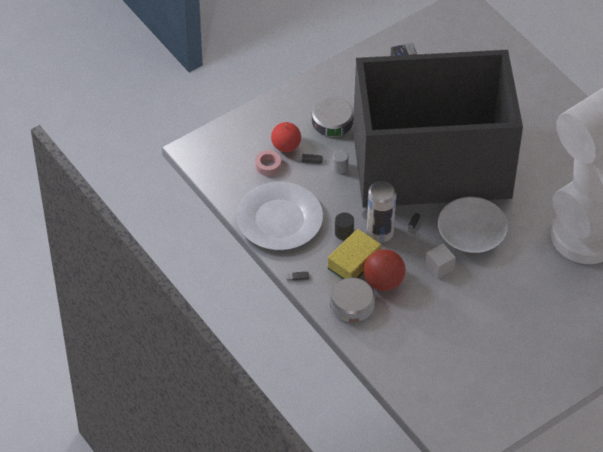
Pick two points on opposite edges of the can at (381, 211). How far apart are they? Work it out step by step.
Physical span ≈ 5.1 cm
Endpoints: (368, 211), (394, 212)
Span in pixels = √((394 - 368)² + (212 - 211)²) = 26 px
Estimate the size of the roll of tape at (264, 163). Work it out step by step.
Physical span ≈ 5.0 cm
Endpoints: (255, 163), (280, 163)
Span in pixels = 280 - 255 = 25 px
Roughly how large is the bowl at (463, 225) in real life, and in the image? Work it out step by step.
Physical span ≈ 13.5 cm
Endpoints: (438, 225), (507, 225)
Span in pixels = 507 - 438 = 69 px
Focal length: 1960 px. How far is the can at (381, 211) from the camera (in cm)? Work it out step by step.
Depth = focal length × physical span / span in pixels = 1960 × 5.1 / 26 = 384.5 cm
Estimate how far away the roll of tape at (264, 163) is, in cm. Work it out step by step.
Depth = focal length × physical span / span in pixels = 1960 × 5.0 / 25 = 392.0 cm
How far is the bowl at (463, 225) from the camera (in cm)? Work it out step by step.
Depth = focal length × physical span / span in pixels = 1960 × 13.5 / 69 = 383.5 cm
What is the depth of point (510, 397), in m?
3.61
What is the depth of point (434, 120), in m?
3.98
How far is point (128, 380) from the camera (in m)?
3.97
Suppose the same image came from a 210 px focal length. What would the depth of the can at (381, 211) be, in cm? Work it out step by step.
Depth = focal length × physical span / span in pixels = 210 × 5.1 / 26 = 41.2 cm
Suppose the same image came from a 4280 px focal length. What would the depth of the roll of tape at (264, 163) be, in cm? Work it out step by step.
Depth = focal length × physical span / span in pixels = 4280 × 5.0 / 25 = 856.0 cm
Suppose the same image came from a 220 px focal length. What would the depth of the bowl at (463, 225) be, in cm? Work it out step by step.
Depth = focal length × physical span / span in pixels = 220 × 13.5 / 69 = 43.0 cm
